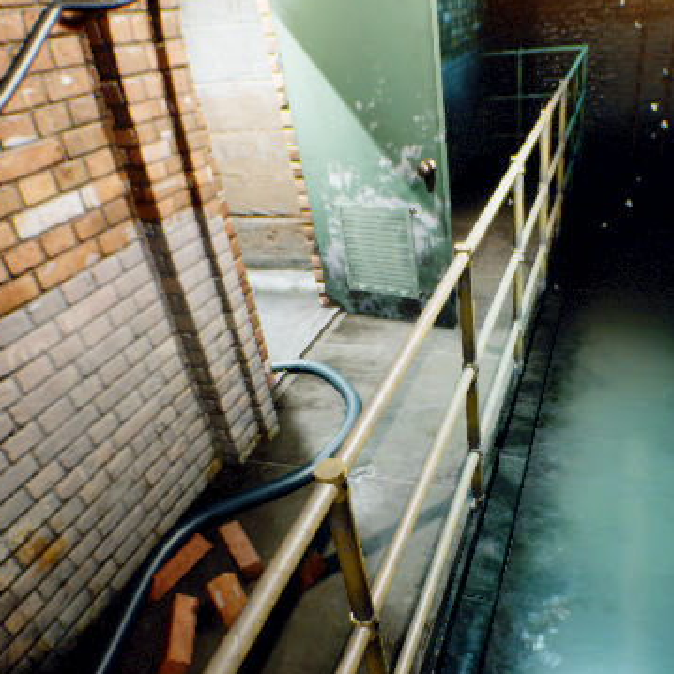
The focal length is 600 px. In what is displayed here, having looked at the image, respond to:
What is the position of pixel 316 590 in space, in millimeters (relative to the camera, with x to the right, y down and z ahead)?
(-79, 1083, 2492)

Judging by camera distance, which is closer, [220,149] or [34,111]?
[34,111]

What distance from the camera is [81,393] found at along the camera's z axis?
8.19ft

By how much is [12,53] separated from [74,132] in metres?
0.30

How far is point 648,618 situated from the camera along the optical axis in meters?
3.03

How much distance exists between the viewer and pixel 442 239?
3959 mm

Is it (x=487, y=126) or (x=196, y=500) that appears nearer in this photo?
(x=196, y=500)

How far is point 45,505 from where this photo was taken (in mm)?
2363

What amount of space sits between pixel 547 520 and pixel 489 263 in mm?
2331

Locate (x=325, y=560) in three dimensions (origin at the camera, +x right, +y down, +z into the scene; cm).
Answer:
(-4, 100, 263)

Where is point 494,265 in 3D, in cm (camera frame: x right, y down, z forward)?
(139, -60, 513)

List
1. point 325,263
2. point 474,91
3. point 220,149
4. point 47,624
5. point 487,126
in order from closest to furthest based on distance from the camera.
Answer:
1. point 47,624
2. point 325,263
3. point 220,149
4. point 474,91
5. point 487,126

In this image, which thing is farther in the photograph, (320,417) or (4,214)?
(320,417)

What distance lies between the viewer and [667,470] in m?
3.97

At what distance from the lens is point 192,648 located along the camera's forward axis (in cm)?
231

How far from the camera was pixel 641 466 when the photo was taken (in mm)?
4051

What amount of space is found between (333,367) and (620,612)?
2.34 metres

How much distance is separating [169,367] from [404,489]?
126cm

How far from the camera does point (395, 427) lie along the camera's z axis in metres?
3.39

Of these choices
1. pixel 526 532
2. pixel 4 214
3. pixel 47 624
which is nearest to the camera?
pixel 4 214

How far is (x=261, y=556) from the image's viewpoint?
272cm

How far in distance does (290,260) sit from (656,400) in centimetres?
327

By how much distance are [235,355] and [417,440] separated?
42.0 inches
